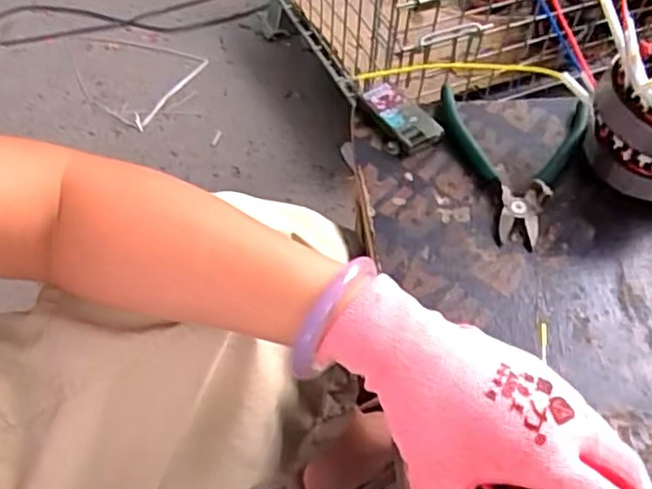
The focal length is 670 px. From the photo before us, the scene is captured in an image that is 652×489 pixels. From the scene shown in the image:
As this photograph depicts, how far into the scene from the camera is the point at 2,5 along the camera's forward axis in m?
1.658

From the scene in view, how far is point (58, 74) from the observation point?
4.758ft

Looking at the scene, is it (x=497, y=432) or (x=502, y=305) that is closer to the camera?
(x=497, y=432)

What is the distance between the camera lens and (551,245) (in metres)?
0.456

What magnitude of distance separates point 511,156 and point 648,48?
115 mm

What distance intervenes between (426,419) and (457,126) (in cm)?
27.3

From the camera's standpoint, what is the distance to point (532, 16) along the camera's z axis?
1.124m

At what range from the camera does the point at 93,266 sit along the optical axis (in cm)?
35.5

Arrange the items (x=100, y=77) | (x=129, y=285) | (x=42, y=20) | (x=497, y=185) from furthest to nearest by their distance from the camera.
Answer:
(x=42, y=20), (x=100, y=77), (x=497, y=185), (x=129, y=285)

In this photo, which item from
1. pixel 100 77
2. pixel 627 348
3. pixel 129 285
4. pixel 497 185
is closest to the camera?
pixel 129 285

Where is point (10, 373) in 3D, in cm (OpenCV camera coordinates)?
(-18.1, 7.4, 38.3)

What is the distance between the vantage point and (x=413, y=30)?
101.6cm

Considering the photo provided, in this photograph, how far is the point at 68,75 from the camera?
144.5 centimetres

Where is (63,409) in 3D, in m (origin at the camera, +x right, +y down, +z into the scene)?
(-0.146, 0.092, 0.369)

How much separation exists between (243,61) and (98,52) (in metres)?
0.319

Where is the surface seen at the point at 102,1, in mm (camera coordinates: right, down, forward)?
(-551, -601, 1642)

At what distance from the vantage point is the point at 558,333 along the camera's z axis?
415 mm

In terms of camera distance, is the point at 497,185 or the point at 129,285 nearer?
the point at 129,285

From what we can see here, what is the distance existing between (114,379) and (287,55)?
1.202 m

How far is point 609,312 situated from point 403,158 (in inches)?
7.02

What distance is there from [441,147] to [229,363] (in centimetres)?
23.1

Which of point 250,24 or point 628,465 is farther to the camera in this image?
point 250,24

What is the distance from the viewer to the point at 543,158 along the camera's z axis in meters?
0.498
